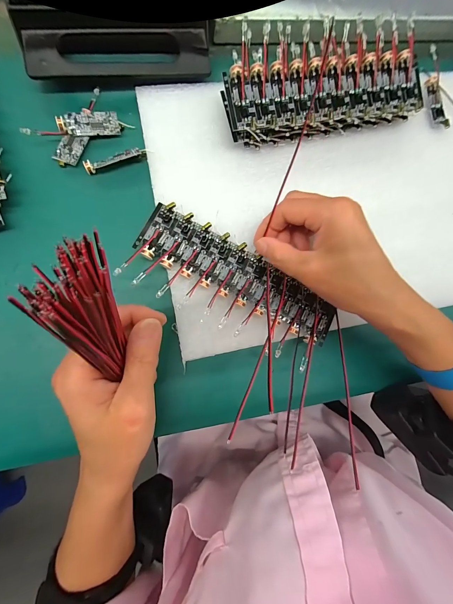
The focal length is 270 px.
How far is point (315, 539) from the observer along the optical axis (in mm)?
168

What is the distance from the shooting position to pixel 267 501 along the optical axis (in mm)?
188

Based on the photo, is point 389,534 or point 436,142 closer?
point 389,534

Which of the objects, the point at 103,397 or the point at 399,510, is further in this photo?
the point at 399,510

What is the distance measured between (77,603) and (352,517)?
0.632 ft

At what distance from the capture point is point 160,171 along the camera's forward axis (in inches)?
8.35

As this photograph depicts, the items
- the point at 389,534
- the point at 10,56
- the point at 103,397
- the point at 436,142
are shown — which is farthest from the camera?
the point at 436,142

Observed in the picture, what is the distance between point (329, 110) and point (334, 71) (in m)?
0.03

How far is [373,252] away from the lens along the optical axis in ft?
0.53

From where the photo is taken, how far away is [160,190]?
212mm

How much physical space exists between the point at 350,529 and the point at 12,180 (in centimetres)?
32.7

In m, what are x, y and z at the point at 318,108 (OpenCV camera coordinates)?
(0.071, -0.150, 0.212)

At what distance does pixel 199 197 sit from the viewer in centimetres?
21.5

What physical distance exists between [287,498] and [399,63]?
13.48 inches

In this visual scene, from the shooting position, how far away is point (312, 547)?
16.5 centimetres

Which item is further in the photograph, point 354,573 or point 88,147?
point 88,147

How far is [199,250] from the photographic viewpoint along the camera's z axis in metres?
0.21

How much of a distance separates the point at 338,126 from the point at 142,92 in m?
0.16

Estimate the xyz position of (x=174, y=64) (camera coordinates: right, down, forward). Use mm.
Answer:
(-42, -189, 218)

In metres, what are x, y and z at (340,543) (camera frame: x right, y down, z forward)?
(0.070, 0.148, 0.170)

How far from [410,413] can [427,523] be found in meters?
0.07

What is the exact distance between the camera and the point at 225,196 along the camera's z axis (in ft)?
0.72

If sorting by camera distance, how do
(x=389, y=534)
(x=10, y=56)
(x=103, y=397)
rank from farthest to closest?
(x=10, y=56), (x=389, y=534), (x=103, y=397)
